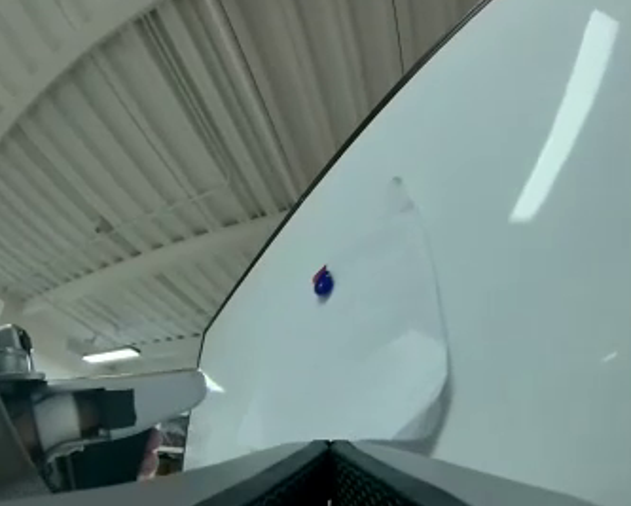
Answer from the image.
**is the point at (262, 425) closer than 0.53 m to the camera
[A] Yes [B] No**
A

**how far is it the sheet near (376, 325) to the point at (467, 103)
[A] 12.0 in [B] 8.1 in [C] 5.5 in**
B

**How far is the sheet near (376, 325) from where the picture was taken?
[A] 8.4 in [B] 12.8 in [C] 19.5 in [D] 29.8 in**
A

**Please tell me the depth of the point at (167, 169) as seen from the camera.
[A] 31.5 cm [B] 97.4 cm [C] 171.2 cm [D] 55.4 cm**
C

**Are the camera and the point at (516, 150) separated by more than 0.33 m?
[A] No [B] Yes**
A

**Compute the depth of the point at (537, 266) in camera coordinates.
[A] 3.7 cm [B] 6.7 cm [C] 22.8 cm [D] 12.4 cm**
D

